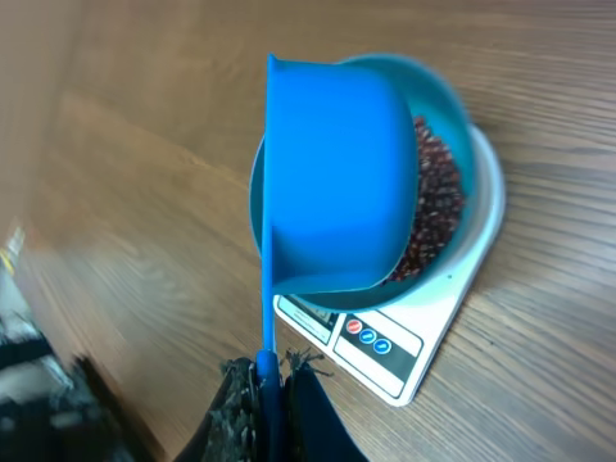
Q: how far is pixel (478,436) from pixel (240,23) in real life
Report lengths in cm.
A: 50.1
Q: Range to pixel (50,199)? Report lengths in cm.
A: 79.4
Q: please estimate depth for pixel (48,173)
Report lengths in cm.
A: 81.9
